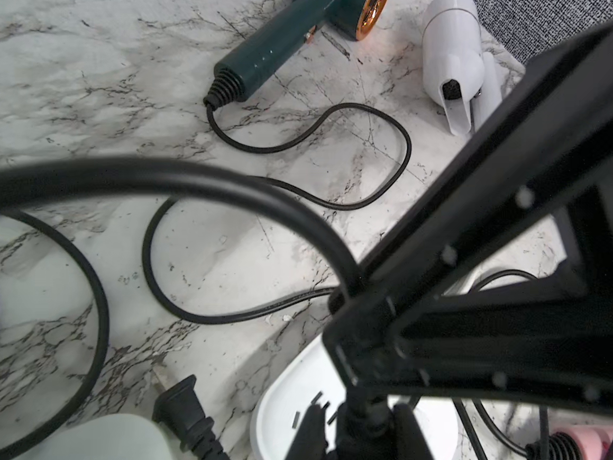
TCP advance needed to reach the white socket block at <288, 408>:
5.4 cm
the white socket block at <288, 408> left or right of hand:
left
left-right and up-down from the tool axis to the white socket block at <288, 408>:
3.0 cm left, then 6.7 cm down
